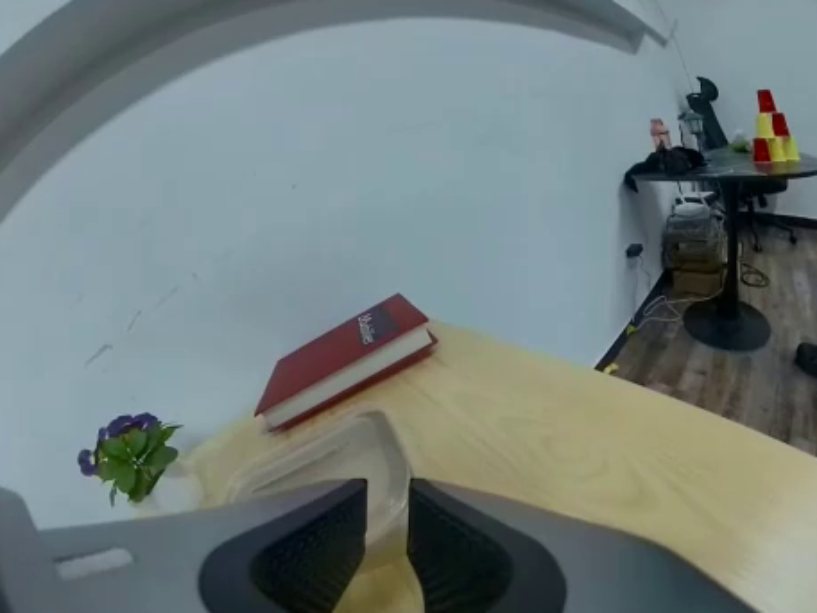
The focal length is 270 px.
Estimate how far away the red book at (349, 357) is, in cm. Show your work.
Actual size ≈ 24.4 cm
Opposite edges: (256, 408), (425, 317)
Size in pixels = sqrt((425 - 256)^2 + (408 - 317)^2) = 192 px
Distance = focal length * actual size / size in pixels = 270 * 24.4 / 192 = 34.3 cm
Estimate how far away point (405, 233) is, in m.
0.50
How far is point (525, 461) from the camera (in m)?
0.17
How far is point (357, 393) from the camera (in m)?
0.33
